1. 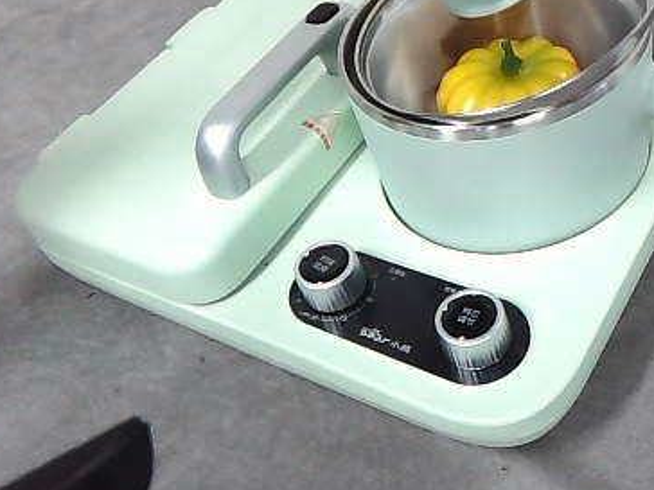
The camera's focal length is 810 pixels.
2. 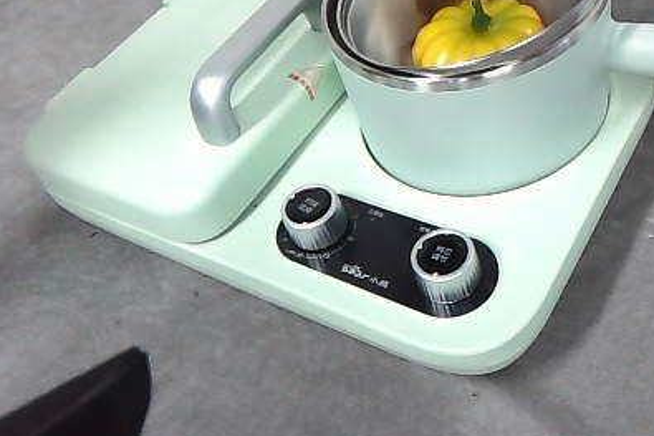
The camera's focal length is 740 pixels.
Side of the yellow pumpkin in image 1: right.
